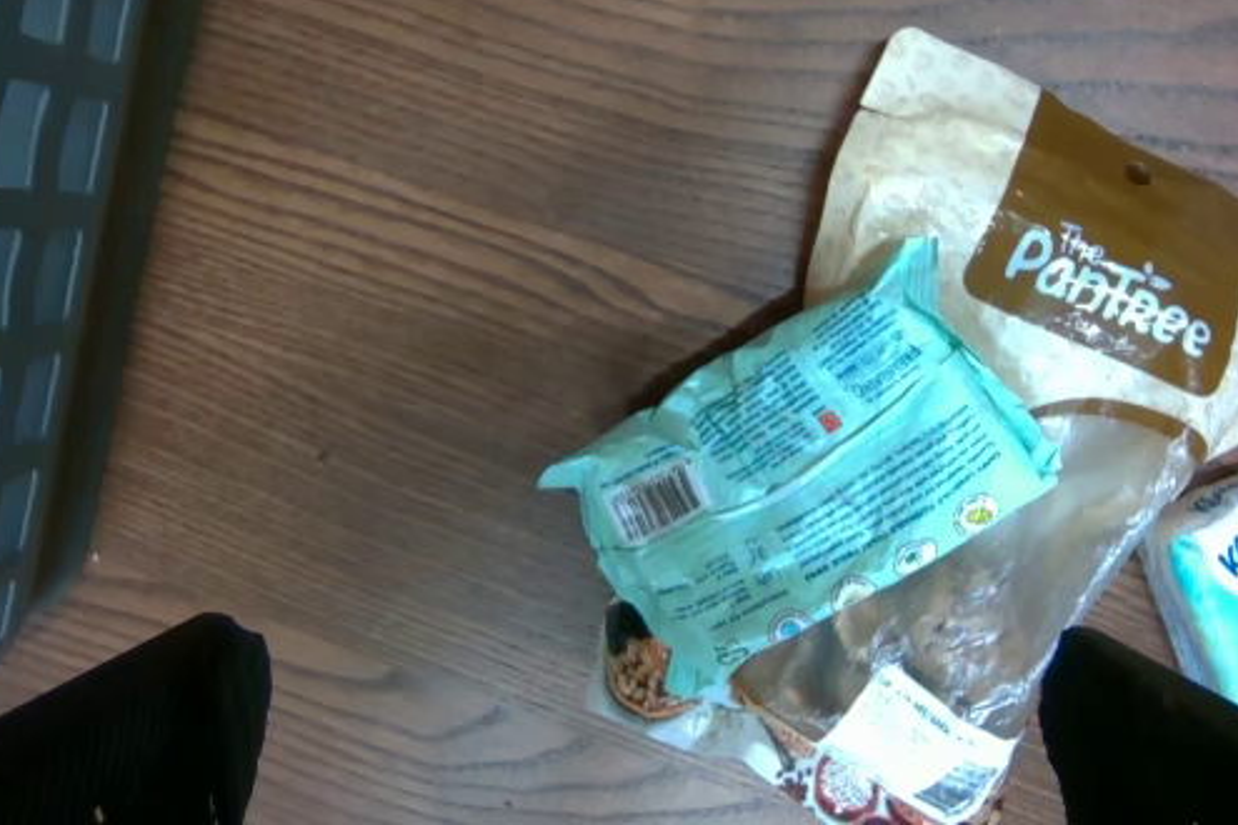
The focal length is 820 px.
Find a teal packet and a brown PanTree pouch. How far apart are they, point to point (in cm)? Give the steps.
Teal packet: at (839, 448), depth ≈ 21.5 cm
Brown PanTree pouch: at (1134, 298), depth ≈ 20.6 cm
Difference across the image ≈ 8.4 cm
Depth difference = 21.5 − 20.6 = 0.9 cm
Distance = √(difference across the image² + depth difference²) = √(8.4² + 0.9²) = 8.4 cm
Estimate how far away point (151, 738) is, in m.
0.078
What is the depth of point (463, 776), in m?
0.291
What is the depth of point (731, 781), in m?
0.280
